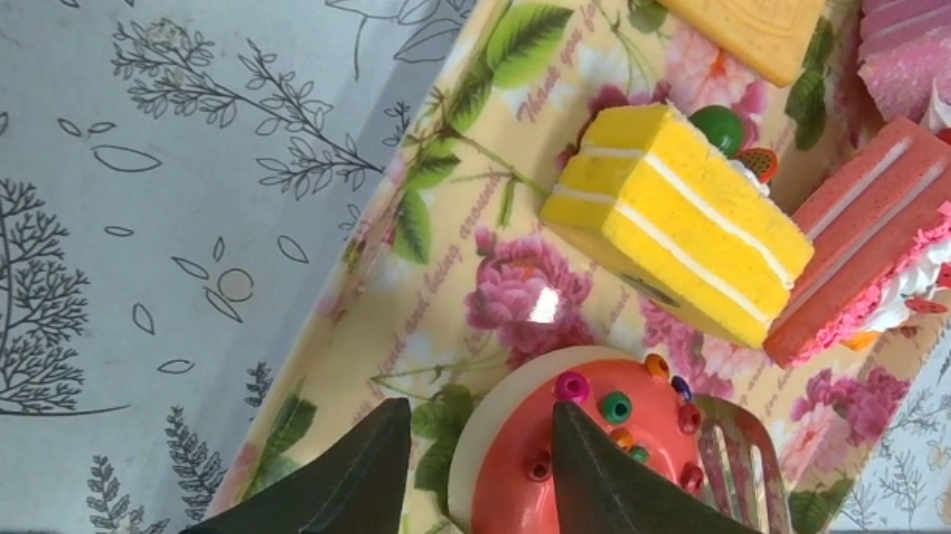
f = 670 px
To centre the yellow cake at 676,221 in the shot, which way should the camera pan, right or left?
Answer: right
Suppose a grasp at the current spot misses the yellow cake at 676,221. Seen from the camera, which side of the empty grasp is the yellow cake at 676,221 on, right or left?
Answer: right
